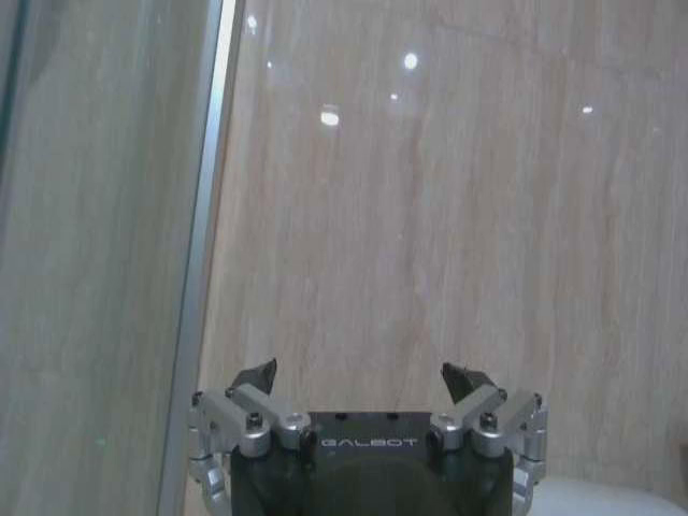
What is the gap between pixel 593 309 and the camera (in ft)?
2.170

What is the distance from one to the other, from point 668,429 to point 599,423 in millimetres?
146

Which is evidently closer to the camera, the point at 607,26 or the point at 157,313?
the point at 157,313

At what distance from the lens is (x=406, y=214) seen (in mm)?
615

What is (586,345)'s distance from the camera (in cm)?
65.6

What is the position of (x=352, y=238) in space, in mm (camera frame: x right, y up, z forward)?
(7, 34, 599)

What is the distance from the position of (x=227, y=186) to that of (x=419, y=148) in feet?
1.104

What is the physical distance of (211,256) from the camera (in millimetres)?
553

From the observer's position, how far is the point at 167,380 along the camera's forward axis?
51.8 cm

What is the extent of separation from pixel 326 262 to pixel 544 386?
43.5 centimetres

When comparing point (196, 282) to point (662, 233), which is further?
point (662, 233)

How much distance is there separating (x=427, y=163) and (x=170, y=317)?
466 millimetres

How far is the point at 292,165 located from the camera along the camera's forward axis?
593mm

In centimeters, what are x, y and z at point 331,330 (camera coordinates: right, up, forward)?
(-2.8, -8.4, 59.1)

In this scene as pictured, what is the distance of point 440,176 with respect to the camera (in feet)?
2.057

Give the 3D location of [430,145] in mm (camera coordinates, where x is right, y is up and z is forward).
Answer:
(149, 160, 625)

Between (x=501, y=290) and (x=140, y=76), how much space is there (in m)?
0.672

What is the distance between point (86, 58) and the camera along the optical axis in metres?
0.547

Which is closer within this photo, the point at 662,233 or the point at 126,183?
the point at 126,183

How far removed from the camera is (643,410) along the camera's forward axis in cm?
67.3

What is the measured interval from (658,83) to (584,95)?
0.164 meters
